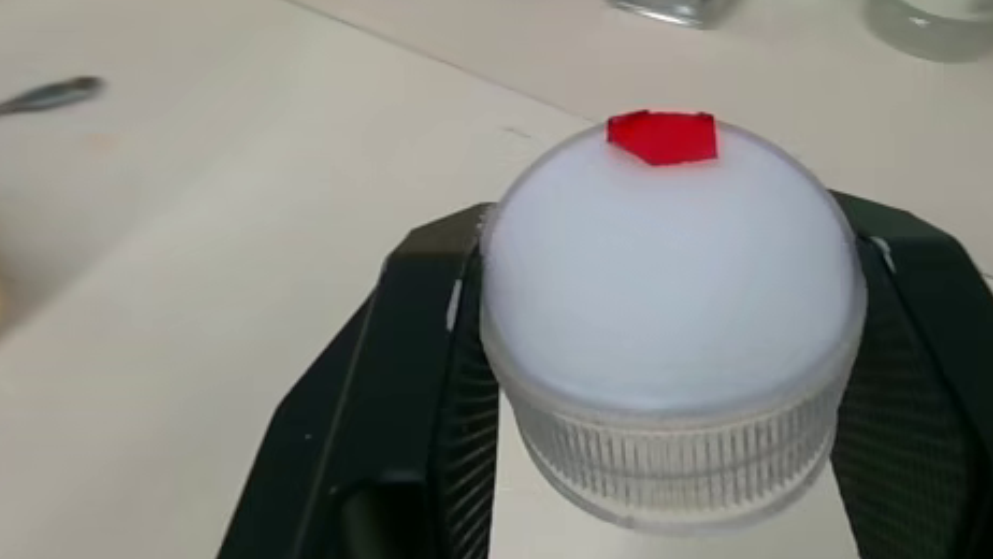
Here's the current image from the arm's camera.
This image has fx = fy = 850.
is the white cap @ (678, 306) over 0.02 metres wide Yes.
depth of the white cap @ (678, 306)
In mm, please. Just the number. 70
